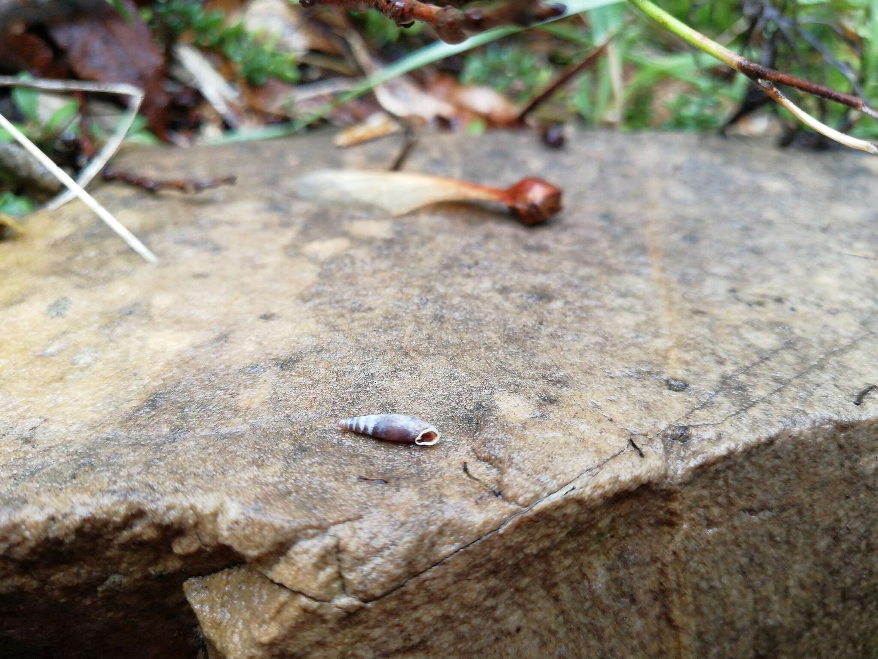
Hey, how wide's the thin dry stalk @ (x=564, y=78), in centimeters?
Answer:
0.2
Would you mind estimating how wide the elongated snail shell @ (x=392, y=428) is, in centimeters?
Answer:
0.4
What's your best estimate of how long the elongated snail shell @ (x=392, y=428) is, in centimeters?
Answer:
1.3
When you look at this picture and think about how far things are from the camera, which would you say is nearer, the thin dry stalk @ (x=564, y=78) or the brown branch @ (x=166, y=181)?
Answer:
brown branch
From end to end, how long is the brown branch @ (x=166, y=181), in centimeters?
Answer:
2.3
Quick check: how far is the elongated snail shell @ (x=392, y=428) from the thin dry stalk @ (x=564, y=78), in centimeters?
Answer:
11.2
